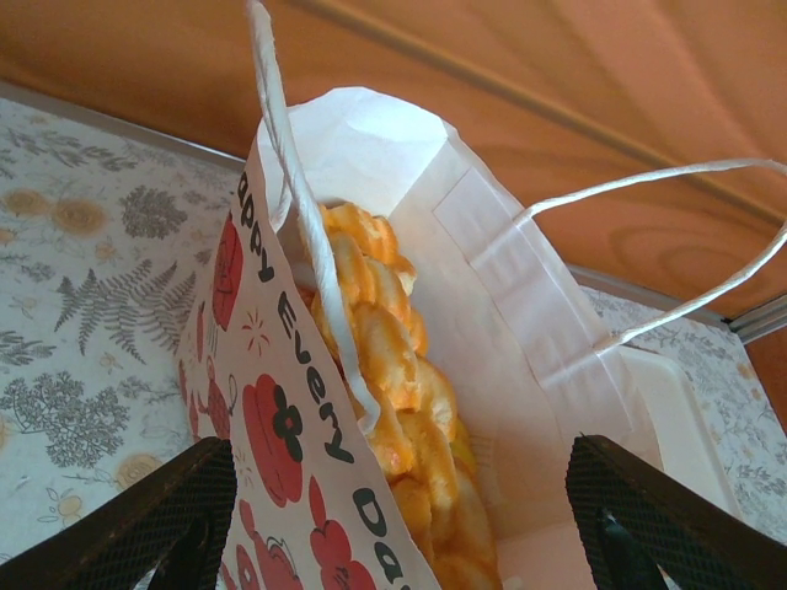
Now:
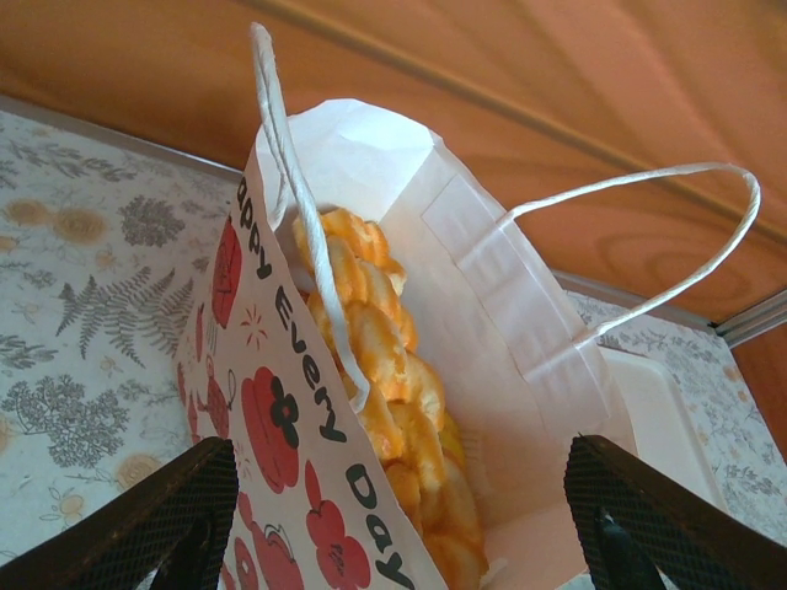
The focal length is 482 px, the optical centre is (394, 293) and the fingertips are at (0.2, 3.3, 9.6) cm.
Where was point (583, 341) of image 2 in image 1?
[605, 348]
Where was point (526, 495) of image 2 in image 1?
[541, 508]
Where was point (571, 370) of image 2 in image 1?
[591, 378]
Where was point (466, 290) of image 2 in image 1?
[479, 290]
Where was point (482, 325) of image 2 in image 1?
[496, 327]
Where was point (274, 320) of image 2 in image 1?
[277, 326]
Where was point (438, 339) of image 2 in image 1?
[449, 341]
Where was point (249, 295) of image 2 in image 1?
[250, 298]
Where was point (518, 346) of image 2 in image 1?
[534, 350]
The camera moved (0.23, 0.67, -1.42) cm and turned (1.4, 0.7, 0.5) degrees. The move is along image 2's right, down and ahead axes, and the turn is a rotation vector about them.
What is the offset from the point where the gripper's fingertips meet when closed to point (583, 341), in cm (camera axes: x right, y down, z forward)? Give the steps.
In image 1: (605, 348)
Lens distortion: small
With the camera's turn undone = (605, 348) rotated by (-1.4, -0.7, -0.5) degrees = (599, 358)
Parallax in y = 358 − 341 = 17 px
Pixels from centre = 358 − 293 = 65 px
Depth = (focal length × move down − pixels from centre × move ahead) ÷ parallax = (482 × 0.67 − 65 × (-1.42)) ÷ 17 = (322.94 − (-92.3)) ÷ 17 = 415.24 ÷ 17 = 24.4 cm
Right of the camera = (x − centre x) × depth ÷ focal length = (583 − 394) × 24.4 ÷ 482 = 9.6 cm
Down from the camera = (y − centre y) × depth ÷ focal length = (341 − 293) × 24.4 ÷ 482 = 2.4 cm
From the fingertips = (right, down, depth) − fingertips = (9.6, 2.4, 24.4) − (0.2, 3.3, 9.6) = (9.4, -0.9, 14.8) cm
Is that point where the fingertips would close? no
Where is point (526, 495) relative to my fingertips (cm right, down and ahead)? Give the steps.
In image 1: (541, 508)
Lens distortion: small
With the camera's turn undone = (541, 508) rotated by (-1.4, -0.7, -0.5) degrees = (538, 520)
Parallax in y = 520 − 495 = 25 px
Pixels from centre = 520 − 293 = 227 px
Depth = (focal length × move down − pixels from centre × move ahead) ÷ parallax = (482 × 0.67 − 227 × (-1.42)) ÷ 25 = (322.94 − (-322.34)) ÷ 25 = 645.28 ÷ 25 = 25.8 cm
Right of the camera ≈ 7.2 cm
Down from the camera ≈ 10.9 cm
From the fingertips = (right, down, depth) − fingertips = (7.2, 10.9, 25.8) − (0.2, 3.3, 9.6) = (7.0, 7.6, 16.2) cm
Is that point where the fingertips would close? no
